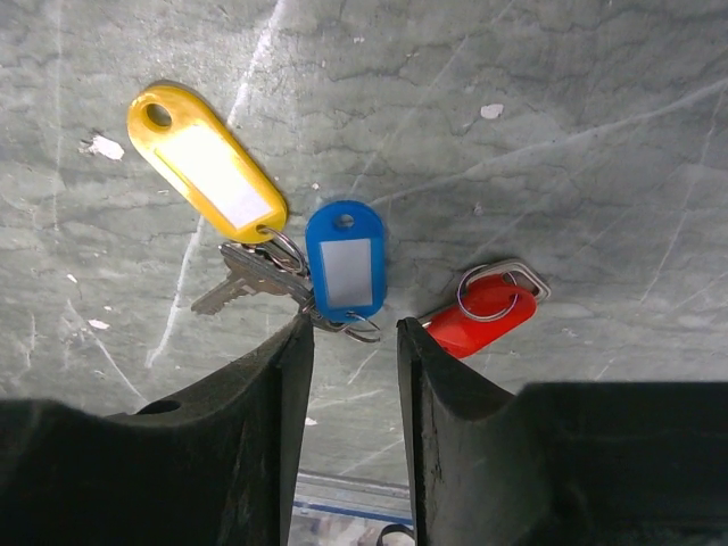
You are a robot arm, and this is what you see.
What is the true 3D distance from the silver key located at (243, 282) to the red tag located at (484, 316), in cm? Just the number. 7.9
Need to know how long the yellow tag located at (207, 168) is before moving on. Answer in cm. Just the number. 4.7
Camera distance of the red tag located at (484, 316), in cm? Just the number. 13.9
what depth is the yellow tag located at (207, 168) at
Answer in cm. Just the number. 11.5
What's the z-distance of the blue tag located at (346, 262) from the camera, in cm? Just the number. 13.4
